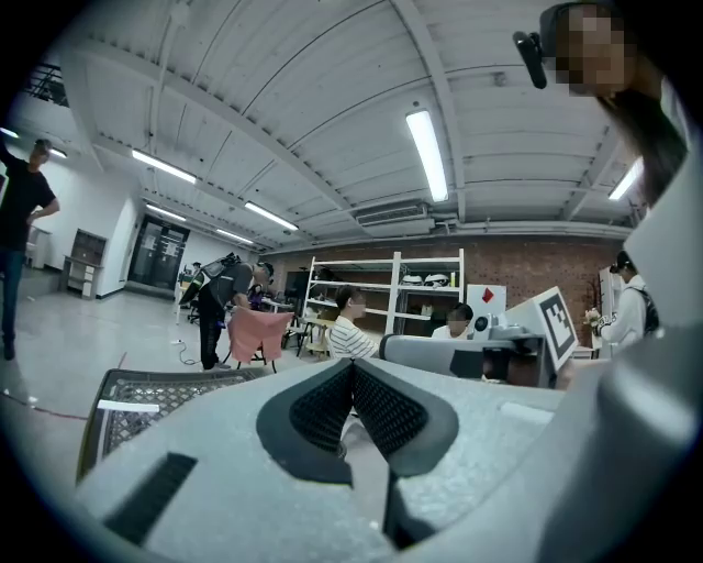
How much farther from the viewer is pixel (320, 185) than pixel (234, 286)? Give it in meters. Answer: about 0.86 meters
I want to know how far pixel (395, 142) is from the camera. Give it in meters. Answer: about 1.62 meters
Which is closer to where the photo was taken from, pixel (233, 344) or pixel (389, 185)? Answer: pixel (233, 344)
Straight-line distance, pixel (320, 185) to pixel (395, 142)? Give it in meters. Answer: about 1.31 meters
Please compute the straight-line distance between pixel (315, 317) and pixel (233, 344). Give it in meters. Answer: about 2.04 meters
